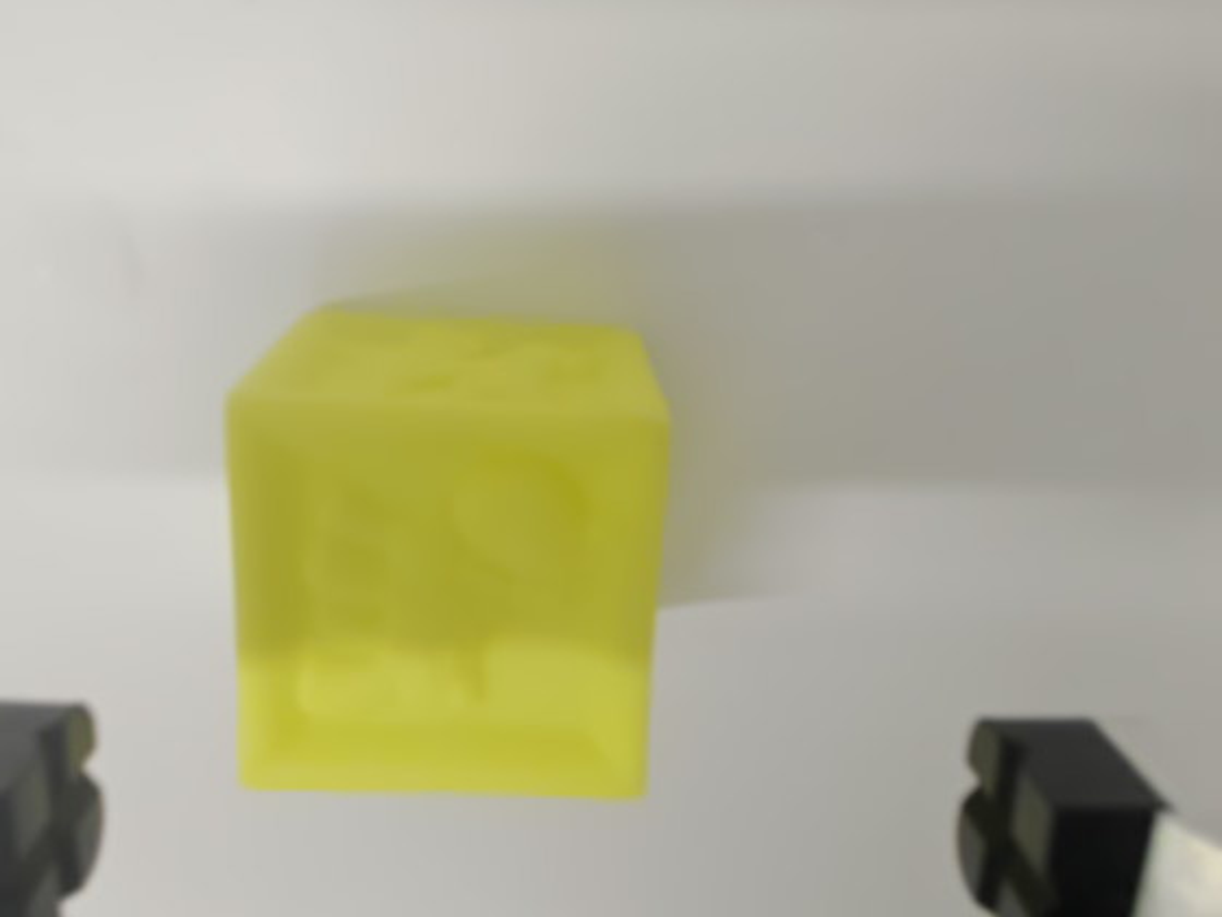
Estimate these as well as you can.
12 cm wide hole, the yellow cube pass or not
Yes.
